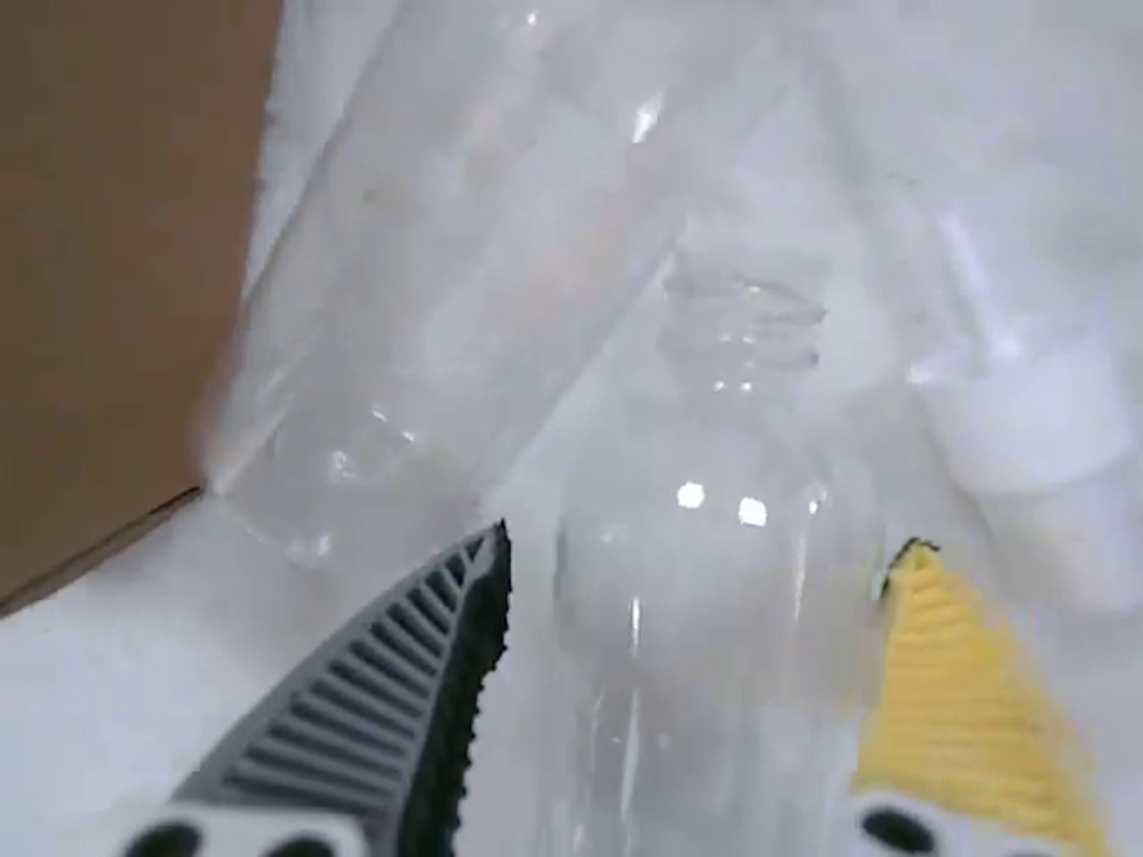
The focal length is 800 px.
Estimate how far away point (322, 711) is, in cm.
8.9
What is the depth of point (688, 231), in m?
0.12
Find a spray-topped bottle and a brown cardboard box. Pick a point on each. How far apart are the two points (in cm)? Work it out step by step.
Spray-topped bottle: pixel (1026, 402), depth ≈ 11.8 cm
Brown cardboard box: pixel (133, 99), depth ≈ 10.1 cm
Difference in the image plane ≈ 12.7 cm
Depth difference = 11.8 - 10.1 = 1.7 cm
Straight-line distance = √(difference in the image plane² + depth difference²) = √(12.7² + 1.7²) = 12.8 cm
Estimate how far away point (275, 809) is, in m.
0.08
